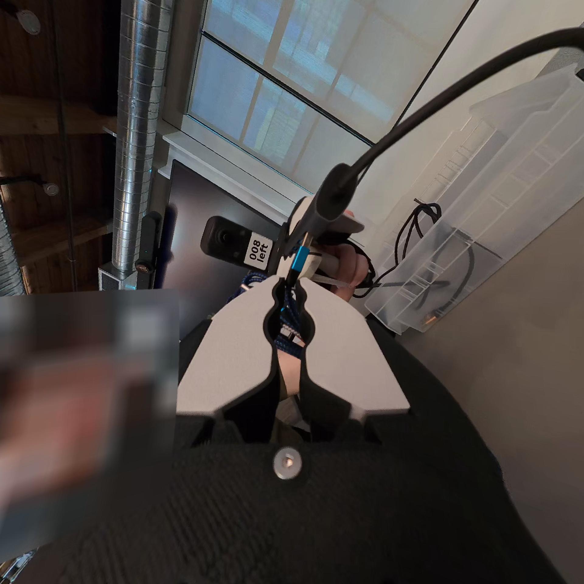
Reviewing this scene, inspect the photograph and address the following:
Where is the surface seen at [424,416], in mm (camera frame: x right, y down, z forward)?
(34, 32, 63)

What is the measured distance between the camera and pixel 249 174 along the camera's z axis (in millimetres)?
2872

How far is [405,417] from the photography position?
6.3 cm

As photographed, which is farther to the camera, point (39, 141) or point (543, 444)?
point (39, 141)

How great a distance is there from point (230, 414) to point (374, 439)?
0.121 feet

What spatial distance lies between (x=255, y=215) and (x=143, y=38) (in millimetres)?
1698

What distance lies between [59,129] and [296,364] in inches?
105.43

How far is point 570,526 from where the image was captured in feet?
0.469

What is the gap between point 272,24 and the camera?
2.200 m

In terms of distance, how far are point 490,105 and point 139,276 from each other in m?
2.231

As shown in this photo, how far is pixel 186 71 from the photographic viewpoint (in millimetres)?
2486

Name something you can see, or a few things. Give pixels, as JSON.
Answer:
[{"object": "clear plastic organizer", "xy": [474, 227]}]

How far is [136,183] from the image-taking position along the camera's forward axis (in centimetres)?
253.5

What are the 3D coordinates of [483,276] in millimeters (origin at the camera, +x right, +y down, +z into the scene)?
(234, -20, 300)

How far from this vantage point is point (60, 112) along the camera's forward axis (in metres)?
1.829

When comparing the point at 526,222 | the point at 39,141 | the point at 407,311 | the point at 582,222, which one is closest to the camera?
the point at 582,222

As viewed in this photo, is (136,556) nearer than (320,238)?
Yes

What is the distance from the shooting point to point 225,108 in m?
2.638
